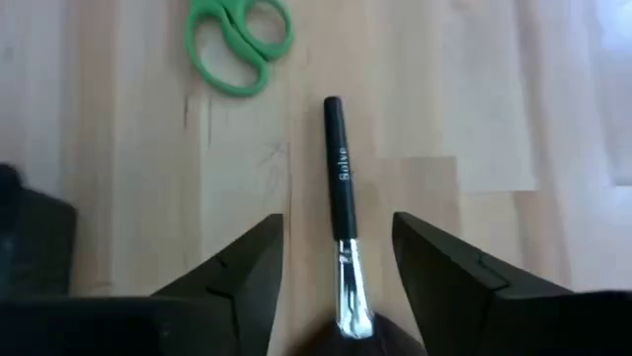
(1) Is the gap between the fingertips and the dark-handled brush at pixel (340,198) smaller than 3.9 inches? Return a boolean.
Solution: True
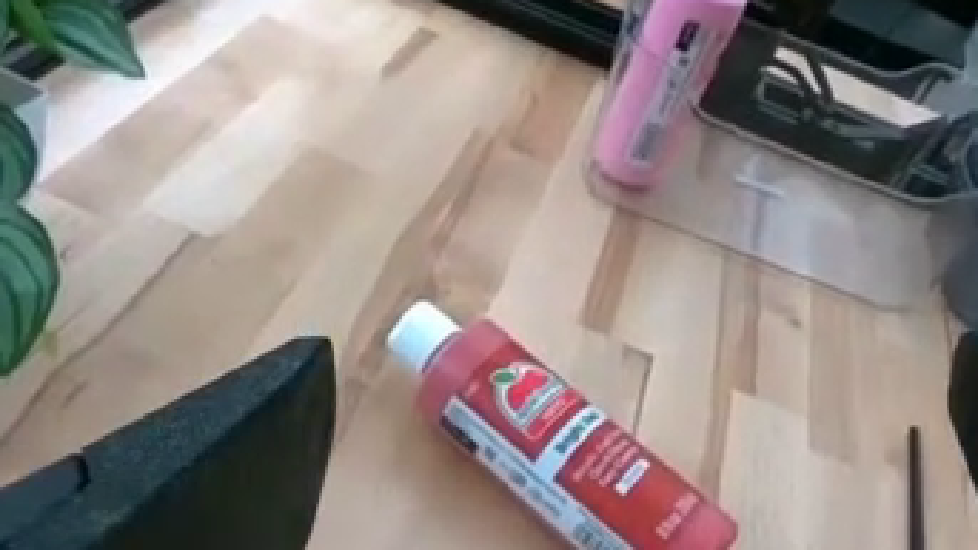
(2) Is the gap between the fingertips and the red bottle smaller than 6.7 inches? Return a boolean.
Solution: False
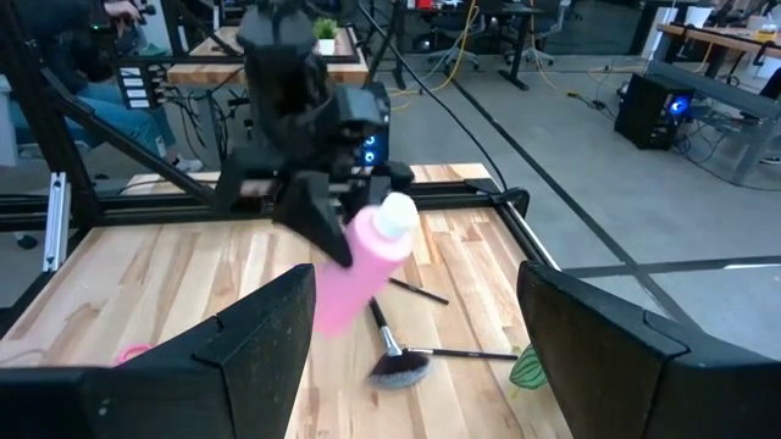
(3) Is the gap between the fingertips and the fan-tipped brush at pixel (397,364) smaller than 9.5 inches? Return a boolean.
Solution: False
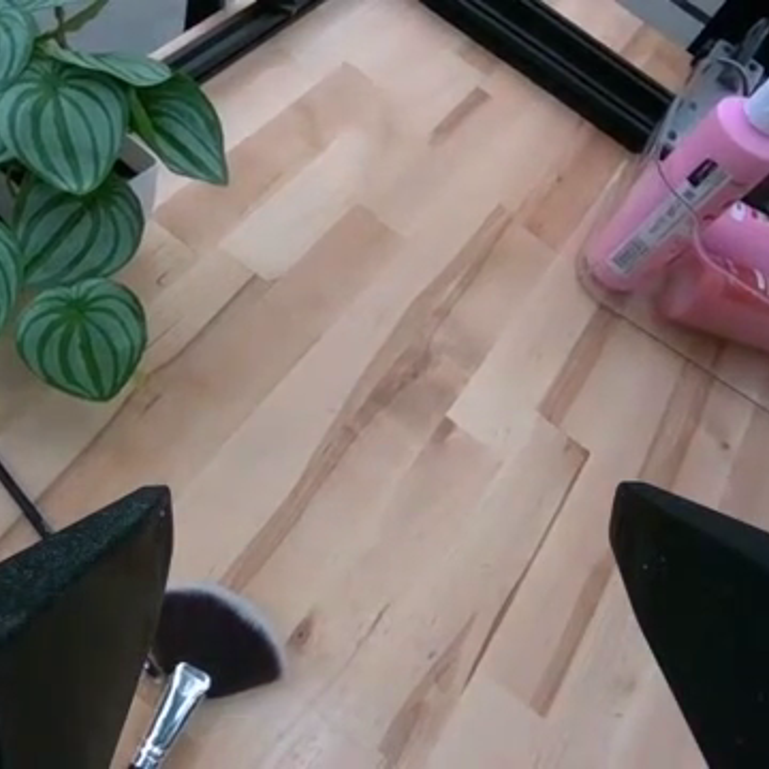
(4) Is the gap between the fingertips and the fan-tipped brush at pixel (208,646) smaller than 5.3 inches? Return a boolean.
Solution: False
